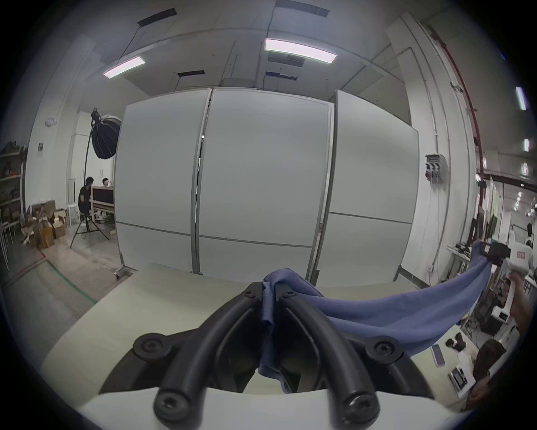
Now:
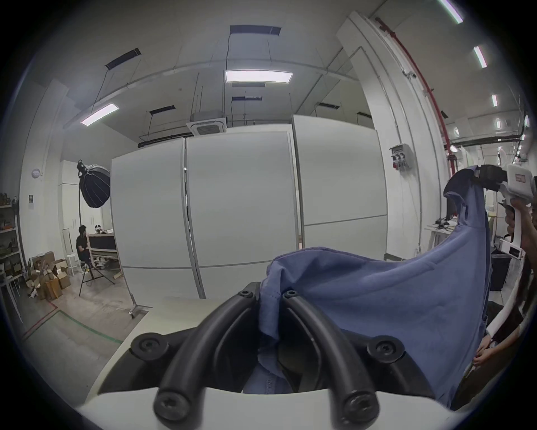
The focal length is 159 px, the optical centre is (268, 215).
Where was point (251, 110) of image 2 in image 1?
[283, 88]
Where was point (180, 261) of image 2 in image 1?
[179, 225]
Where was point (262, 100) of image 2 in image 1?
[297, 80]
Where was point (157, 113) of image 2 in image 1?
[185, 76]
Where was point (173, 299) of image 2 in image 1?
[161, 268]
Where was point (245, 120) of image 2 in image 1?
hidden
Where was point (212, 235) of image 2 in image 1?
[221, 202]
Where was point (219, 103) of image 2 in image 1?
[252, 74]
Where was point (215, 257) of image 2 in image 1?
[220, 228]
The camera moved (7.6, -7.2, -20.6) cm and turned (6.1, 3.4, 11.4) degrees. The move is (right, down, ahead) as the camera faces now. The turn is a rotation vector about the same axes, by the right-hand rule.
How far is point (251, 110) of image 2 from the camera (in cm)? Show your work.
In image 1: (283, 88)
Lens distortion: too large to triangulate
Depth ≈ 613.5 cm
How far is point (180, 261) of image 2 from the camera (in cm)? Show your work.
In image 1: (179, 225)
Lens distortion: too large to triangulate
Depth ≈ 131.5 cm
